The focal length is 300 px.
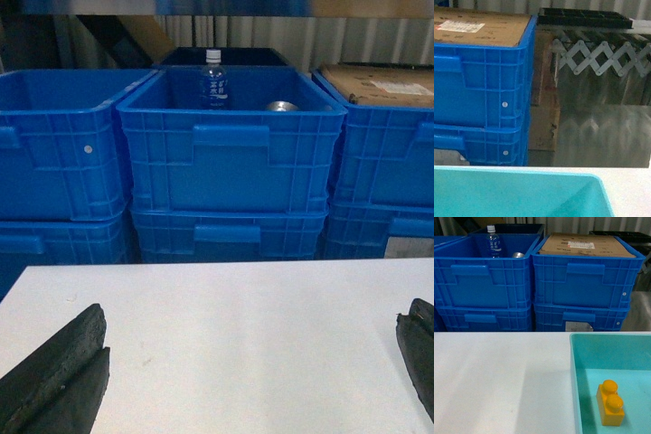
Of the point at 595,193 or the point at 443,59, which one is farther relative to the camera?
the point at 443,59

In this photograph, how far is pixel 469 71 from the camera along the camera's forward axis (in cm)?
52.7

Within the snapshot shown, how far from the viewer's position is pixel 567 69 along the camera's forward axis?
1627mm

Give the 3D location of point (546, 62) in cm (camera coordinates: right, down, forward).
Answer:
(0.9, -15.2, 104.8)

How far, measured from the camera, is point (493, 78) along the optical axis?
53.4cm

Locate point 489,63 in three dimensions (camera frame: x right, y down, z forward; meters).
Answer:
(-0.092, -0.076, 0.520)

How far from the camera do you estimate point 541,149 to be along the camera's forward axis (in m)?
1.05

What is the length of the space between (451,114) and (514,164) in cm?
16.9

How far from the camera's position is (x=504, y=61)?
522mm

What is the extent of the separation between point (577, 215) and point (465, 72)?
30.6 cm

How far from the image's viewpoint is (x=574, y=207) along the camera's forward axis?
1.247 feet

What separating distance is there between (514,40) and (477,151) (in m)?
0.23

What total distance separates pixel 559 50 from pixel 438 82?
2.967ft

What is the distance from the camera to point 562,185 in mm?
368

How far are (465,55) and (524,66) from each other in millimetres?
110

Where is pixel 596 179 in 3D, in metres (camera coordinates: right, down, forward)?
(0.064, 0.086, 0.361)

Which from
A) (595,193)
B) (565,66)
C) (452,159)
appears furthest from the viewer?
(565,66)

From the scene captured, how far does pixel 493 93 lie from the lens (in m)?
0.55

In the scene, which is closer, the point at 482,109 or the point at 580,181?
the point at 580,181

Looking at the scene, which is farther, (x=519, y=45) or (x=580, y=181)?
(x=519, y=45)

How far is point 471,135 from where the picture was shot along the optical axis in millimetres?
573

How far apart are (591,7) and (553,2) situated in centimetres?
23.9

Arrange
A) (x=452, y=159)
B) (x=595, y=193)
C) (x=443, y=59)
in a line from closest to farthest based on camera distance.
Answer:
(x=595, y=193) < (x=443, y=59) < (x=452, y=159)
